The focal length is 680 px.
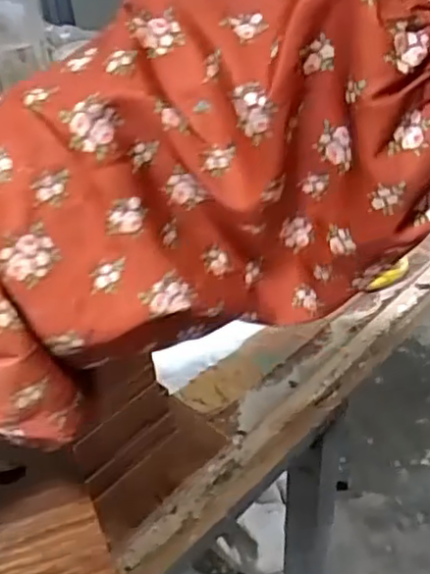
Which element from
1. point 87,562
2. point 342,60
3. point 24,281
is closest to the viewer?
point 342,60

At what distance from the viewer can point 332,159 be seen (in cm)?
21.3

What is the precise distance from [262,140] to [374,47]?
4.2 cm

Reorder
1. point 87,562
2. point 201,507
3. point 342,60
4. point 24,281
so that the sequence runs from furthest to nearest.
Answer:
point 201,507
point 87,562
point 24,281
point 342,60

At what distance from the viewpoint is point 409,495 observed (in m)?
1.386

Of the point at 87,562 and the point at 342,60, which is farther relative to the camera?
the point at 87,562

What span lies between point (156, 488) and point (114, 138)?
1.016 feet

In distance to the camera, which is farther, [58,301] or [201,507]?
[201,507]

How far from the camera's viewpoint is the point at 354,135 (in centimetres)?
18.8

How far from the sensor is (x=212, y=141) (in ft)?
0.703

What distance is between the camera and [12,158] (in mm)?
207

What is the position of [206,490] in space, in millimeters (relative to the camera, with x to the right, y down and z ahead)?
(-5, 137, 462)

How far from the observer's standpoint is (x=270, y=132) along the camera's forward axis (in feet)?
0.648

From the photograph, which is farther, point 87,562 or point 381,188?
point 87,562

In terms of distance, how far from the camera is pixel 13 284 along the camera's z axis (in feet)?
0.681

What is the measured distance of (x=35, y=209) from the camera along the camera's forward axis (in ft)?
0.678

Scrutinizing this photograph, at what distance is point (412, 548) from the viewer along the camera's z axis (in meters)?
1.317

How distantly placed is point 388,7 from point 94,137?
92mm

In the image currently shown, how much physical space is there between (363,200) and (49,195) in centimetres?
9.6

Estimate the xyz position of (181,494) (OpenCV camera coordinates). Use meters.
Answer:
(-0.022, 0.138, 0.457)

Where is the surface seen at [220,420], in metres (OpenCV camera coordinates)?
(0.004, 0.097, 0.499)

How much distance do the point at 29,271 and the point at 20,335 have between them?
0.024 m

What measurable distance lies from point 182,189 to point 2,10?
114.6 centimetres
